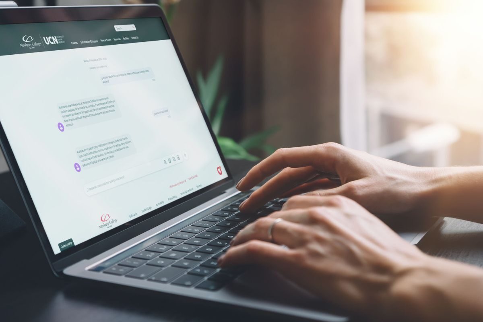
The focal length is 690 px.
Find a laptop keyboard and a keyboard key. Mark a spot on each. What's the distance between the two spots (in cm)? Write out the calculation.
Laptop keyboard: at (194, 251), depth ≈ 65.4 cm
Keyboard key: at (166, 275), depth ≈ 60.4 cm
Difference across the image ≈ 2.5 cm
Depth difference = 65.4 - 60.4 = 5.0 cm
Distance = √(difference across the image² + depth difference²) = √(2.5² + 5.0²) = 5.6 cm
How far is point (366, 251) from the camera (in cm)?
56.1
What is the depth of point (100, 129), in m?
0.73
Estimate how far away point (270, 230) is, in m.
0.61
